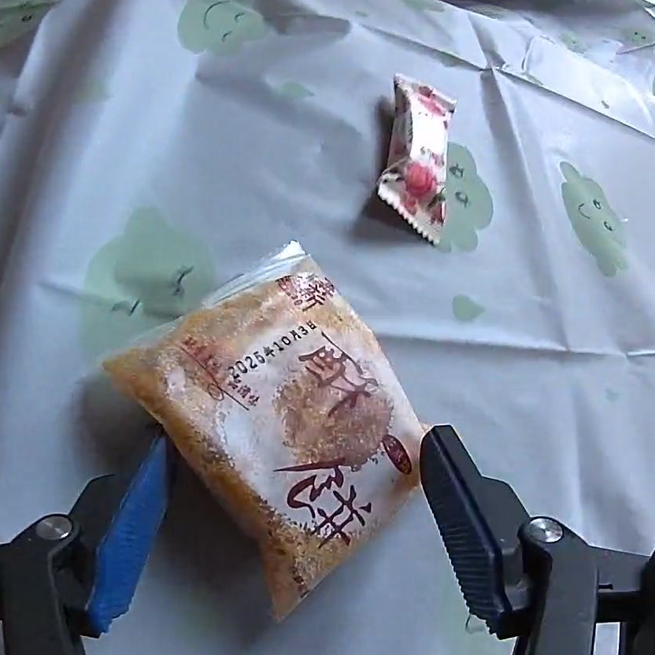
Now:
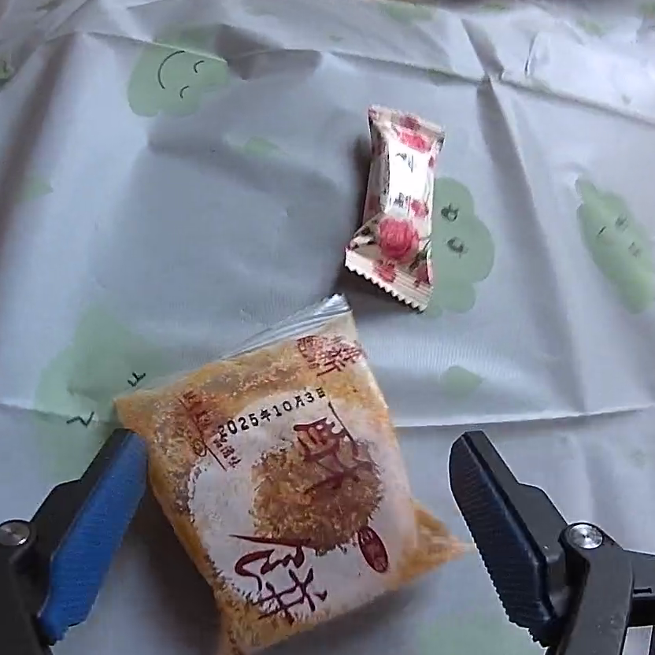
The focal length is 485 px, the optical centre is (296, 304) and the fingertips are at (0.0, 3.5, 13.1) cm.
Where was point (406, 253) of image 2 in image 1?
[426, 193]
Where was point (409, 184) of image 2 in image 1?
[429, 139]
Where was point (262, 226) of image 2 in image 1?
[299, 156]
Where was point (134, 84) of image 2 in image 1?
[183, 21]
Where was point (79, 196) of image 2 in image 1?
[130, 110]
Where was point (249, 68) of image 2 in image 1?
[286, 26]
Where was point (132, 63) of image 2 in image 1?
[182, 3]
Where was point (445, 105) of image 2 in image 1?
[454, 84]
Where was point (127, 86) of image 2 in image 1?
[177, 22]
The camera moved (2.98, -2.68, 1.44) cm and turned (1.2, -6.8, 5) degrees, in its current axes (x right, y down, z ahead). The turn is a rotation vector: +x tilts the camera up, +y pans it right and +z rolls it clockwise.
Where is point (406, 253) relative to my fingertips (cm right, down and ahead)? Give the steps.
Same point in image 1: (426, 193)
Lens distortion: small
With the camera's turn undone = (426, 193) rotated by (-1.2, 6.8, -5) degrees = (479, 186)
Disparity in x = 479 - 406 = 73 px
Pixels from centre = 479 - 296 = 183 px
Depth = (focal length · move right - pixels from centre · move ahead) / disparity = (485 · 2.98 - 183 · 1.44) / 73 = (1445.3 - 263.52) / 73 = 1181.78 / 73 = 16.2 cm
Right of the camera = (x - centre x) · depth / focal length = (406 - 296) · 16.2 / 485 = 3.7 cm
Down from the camera = (y - centre y) · depth / focal length = (253 - 304) · 16.2 / 485 = -1.7 cm
Offset = (right, down, depth) - fingertips = (3.7, -1.7, 16.2) - (0.0, 3.5, 13.1) = (3.7, -5.2, 3.1) cm
If I closed now, would that point be between the fingertips? no
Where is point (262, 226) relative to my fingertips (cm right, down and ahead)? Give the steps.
Same point in image 1: (299, 156)
Lens distortion: small
With the camera's turn undone = (299, 156) rotated by (-1.2, 6.8, -5) degrees = (344, 164)
Disparity in x = 344 - 262 = 82 px
Pixels from centre = 344 - 296 = 48 px
Depth = (focal length · move right - pixels from centre · move ahead) / disparity = (485 · 2.98 - 48 · 1.44) / 82 = (1445.3 - 69.12) / 82 = 1376.18 / 82 = 16.8 cm
Right of the camera = (x - centre x) · depth / focal length = (262 - 296) · 16.8 / 485 = -1.2 cm
Down from the camera = (y - centre y) · depth / focal length = (226 - 304) · 16.8 / 485 = -2.7 cm
Offset = (right, down, depth) - fingertips = (-1.2, -2.7, 16.8) - (0.0, 3.5, 13.1) = (-1.2, -6.2, 3.7) cm
If I closed now, would that point be between the fingertips? no
